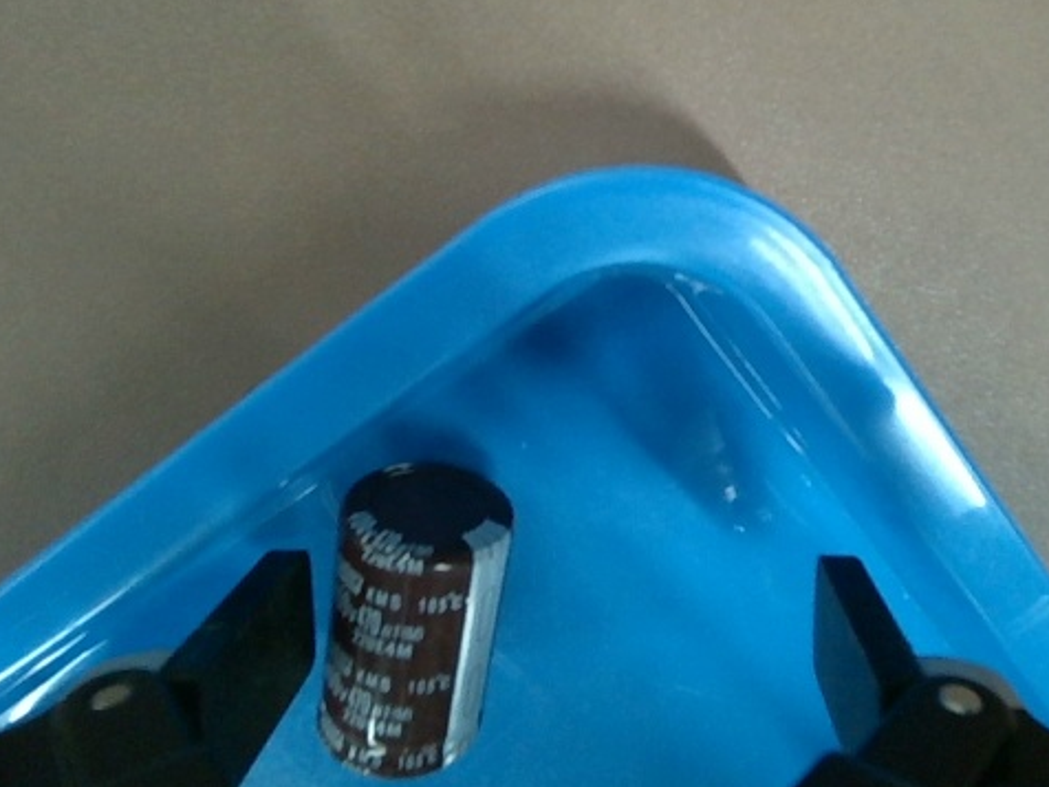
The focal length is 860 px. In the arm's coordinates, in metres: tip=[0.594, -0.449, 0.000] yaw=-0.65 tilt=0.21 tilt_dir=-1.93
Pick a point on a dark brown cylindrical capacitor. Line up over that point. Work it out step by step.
Dark brown cylindrical capacitor: at (426, 527)
Going straight down, the gripper lands at: (563, 584)
Gap right in the image ≈ -0.022 m
Gap up in the image ≈ 0.027 m
Image right, in the arm's axes = (cos(yaw), sin(yaw)) = (cos(-0.65), sin(-0.65)) = (0.796, -0.605)
Image up, in the arm's axes = (-sin(yaw), cos(yaw)) = (0.605, 0.796)
Move = gap right × image right + gap up × image up = -0.022 × (0.796, -0.605) + 0.027 × (0.605, 0.796) = (-0.001, 0.035) m
Target = tip + move = (0.594, -0.449) + (-0.001, 0.035) = (0.593, -0.414) m
Distance to move = √((-0.001)² + 0.035²) = 0.035 m
Lined up before moving (within 0.02 m)? 0.035 ≥ 0.02, so no
